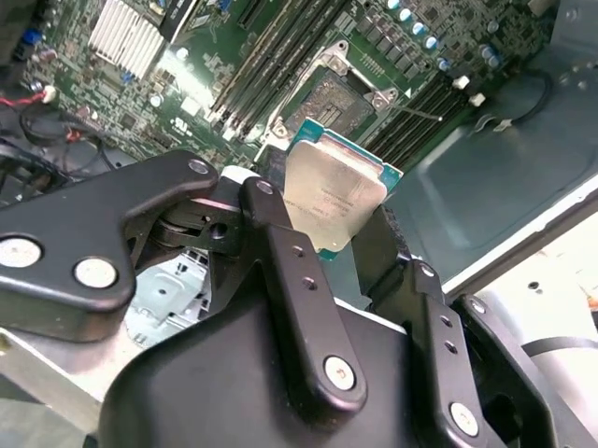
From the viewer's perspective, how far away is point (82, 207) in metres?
0.071

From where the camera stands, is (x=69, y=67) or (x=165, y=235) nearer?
(x=165, y=235)

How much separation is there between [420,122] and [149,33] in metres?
0.224

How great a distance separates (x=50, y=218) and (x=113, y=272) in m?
0.016

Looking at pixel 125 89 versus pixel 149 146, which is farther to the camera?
pixel 149 146

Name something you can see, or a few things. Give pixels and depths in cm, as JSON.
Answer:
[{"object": "cpu", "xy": [335, 192], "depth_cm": 14.5}]

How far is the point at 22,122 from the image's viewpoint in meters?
0.309

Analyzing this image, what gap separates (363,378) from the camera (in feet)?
0.208

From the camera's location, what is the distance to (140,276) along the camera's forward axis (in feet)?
1.015

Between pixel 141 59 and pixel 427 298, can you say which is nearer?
pixel 427 298

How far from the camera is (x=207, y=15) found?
0.240 metres

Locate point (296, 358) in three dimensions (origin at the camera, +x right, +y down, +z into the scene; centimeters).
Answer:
(0.0, 2.3, 6.2)

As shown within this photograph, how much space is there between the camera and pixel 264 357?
0.066 m

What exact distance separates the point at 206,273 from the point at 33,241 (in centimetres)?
26.2

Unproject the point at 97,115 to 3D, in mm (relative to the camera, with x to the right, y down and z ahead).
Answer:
(-172, -92, 317)

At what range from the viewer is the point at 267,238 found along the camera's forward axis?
86mm

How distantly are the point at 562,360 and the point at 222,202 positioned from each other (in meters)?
0.375

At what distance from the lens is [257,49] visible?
0.930 ft
